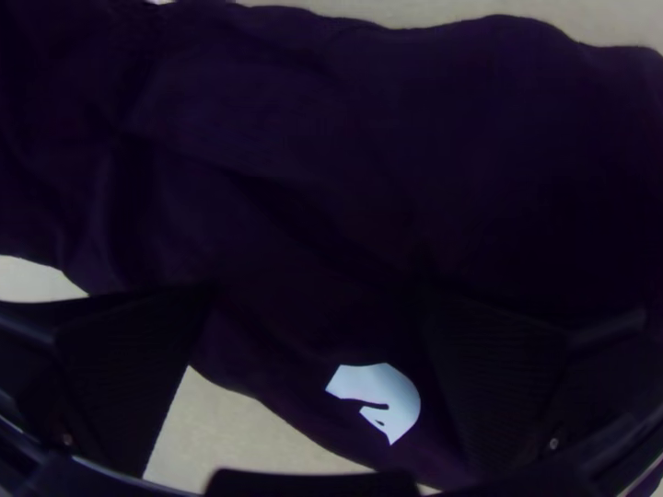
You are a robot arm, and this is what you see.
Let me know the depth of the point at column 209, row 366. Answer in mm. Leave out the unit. 113
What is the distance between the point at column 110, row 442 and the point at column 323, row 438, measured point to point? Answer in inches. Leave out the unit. 3.1
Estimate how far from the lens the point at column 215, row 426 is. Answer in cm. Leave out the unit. 14.5
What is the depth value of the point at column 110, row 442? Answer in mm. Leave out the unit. 50
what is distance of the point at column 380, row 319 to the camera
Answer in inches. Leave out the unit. 4.0
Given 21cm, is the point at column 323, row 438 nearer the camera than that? Yes.
